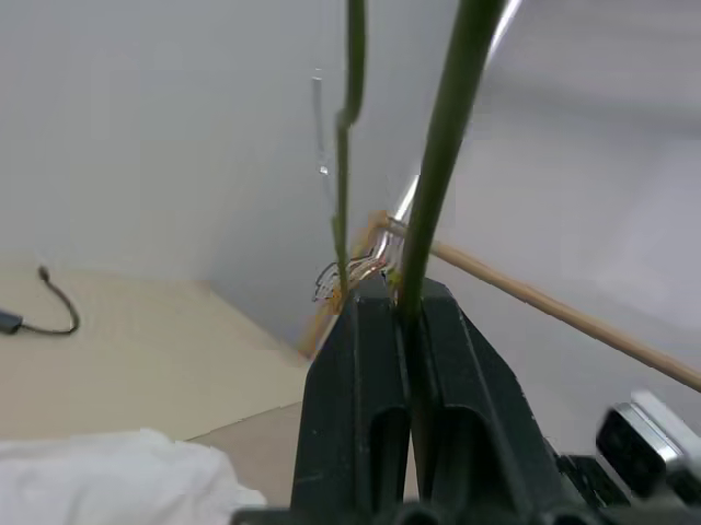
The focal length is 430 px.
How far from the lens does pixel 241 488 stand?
0.37 meters

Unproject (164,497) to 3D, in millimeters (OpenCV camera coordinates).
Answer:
(-135, 170, 309)

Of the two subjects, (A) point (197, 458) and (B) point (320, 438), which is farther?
(A) point (197, 458)

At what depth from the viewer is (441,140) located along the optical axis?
0.06 meters

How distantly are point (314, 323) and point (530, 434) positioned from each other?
817 millimetres

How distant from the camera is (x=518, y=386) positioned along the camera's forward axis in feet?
0.21

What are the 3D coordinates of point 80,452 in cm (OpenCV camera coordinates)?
(-20.6, 14.4, 32.3)

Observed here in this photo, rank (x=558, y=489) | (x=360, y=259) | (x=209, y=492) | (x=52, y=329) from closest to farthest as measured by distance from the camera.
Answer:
(x=558, y=489) → (x=209, y=492) → (x=52, y=329) → (x=360, y=259)

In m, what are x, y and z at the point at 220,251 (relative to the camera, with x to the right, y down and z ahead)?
(-0.273, -0.028, 0.903)

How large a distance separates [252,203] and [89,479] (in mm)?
678

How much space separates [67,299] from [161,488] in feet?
1.27

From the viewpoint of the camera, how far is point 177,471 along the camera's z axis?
0.33 meters

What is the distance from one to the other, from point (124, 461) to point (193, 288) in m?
0.60

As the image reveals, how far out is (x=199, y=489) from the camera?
33.2 cm

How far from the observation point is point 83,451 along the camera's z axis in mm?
325

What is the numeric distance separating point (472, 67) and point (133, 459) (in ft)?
1.21

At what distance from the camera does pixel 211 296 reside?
92.0 cm

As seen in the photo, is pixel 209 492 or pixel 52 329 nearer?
pixel 209 492

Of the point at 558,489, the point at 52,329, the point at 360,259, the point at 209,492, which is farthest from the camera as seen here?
the point at 360,259

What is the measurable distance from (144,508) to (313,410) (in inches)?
12.15

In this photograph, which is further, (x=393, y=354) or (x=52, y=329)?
(x=52, y=329)

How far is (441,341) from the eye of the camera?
0.07 metres

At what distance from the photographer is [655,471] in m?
0.20
